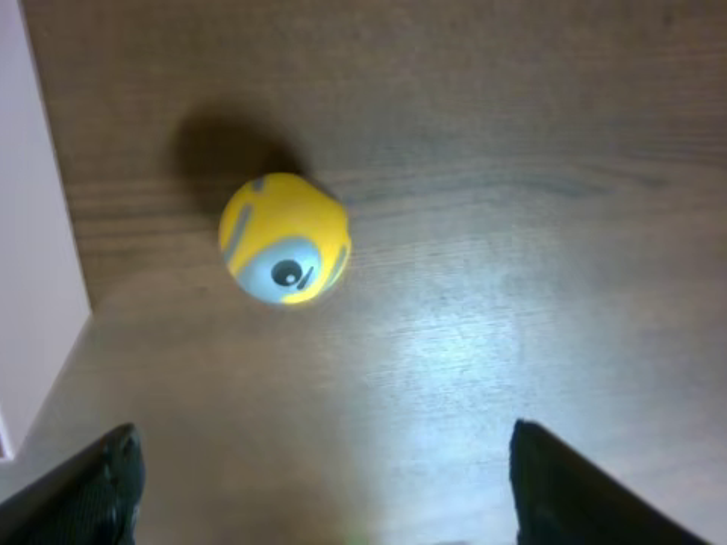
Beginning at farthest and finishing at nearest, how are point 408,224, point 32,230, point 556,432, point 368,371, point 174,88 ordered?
point 556,432 > point 368,371 > point 408,224 > point 174,88 > point 32,230

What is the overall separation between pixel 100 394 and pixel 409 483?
0.21m

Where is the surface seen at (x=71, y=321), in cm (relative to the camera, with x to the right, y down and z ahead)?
(-13.5, 2.3, 21.5)

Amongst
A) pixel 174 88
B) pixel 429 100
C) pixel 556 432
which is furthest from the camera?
pixel 556 432

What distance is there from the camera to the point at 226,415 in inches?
11.35

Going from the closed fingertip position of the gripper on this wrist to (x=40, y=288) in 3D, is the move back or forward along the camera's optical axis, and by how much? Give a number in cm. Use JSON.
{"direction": "forward", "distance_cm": 8.8}

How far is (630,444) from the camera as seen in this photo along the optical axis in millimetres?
385

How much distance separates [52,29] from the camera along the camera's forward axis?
0.614ft

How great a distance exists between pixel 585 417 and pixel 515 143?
21.0 centimetres

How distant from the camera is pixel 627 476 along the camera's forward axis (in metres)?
0.40

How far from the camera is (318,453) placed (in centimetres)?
31.8

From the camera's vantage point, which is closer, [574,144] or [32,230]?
[32,230]

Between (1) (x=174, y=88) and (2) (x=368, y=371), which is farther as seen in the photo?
(2) (x=368, y=371)

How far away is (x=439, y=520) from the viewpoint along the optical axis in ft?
1.23

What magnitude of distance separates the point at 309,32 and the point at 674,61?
18.6 centimetres

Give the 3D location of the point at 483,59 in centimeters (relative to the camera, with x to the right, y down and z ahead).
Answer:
(5.6, -10.0, 23.7)

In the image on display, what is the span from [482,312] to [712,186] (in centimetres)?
14.8

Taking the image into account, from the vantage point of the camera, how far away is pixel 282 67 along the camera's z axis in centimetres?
21.6

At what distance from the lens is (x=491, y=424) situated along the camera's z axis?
1.124 ft

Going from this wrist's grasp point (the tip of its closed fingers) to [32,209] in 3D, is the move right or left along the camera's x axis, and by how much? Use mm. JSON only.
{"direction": "left", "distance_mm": 120}

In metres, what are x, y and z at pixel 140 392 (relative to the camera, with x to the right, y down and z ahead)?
(-0.127, 0.069, 0.268)

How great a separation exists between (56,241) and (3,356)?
0.234 ft

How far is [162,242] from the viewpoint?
235 mm

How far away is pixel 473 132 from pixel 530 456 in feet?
0.63

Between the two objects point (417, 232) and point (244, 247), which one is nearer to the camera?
point (244, 247)

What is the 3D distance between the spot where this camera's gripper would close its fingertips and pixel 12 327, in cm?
12.7

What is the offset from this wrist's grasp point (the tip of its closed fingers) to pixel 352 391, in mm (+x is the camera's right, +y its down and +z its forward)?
(2, 38, 208)
